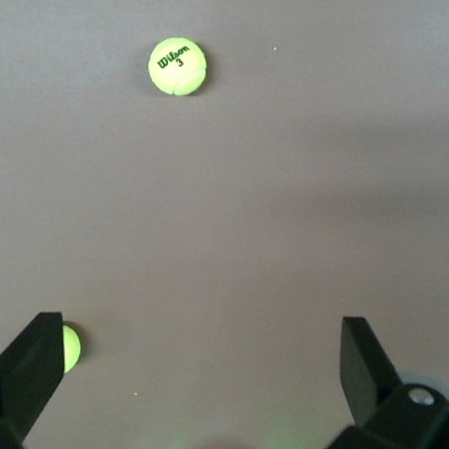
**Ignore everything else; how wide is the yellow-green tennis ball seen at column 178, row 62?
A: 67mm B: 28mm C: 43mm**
A: 67mm

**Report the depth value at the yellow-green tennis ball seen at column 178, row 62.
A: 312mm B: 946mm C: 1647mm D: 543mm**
D: 543mm

